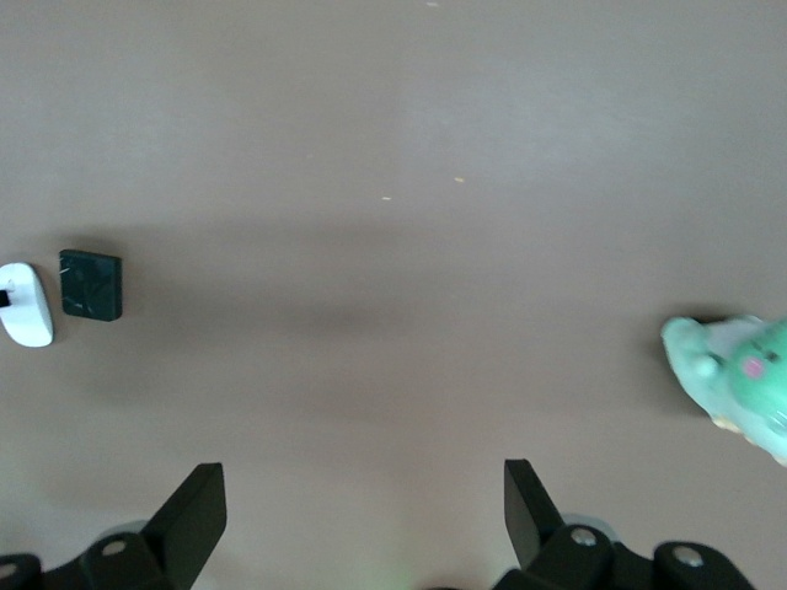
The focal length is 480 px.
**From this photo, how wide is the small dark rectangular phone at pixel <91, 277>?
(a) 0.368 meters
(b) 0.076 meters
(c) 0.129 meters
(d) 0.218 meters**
b

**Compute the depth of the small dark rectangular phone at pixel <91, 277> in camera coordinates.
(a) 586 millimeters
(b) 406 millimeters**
a

